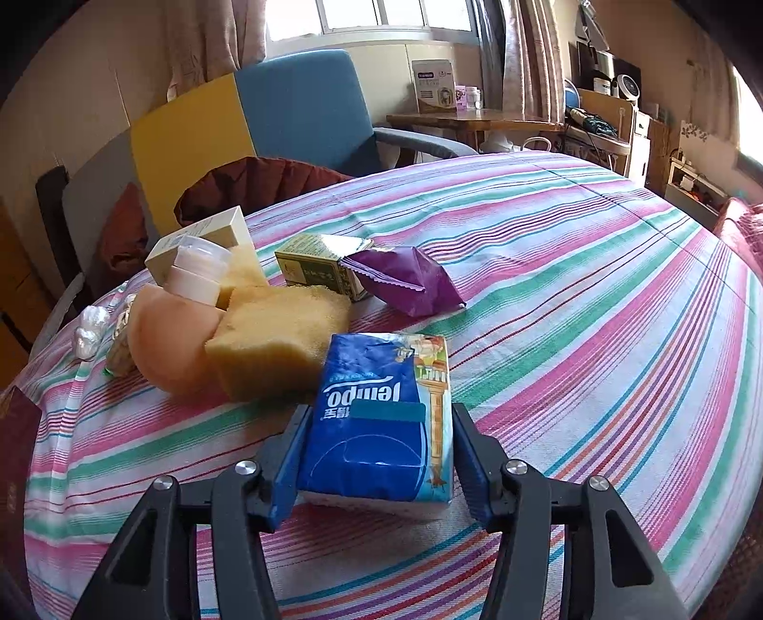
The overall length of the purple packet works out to 6.0cm.
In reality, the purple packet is 3.3cm wide.
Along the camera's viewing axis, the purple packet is 14.4cm out.
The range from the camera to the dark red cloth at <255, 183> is 45.2cm.
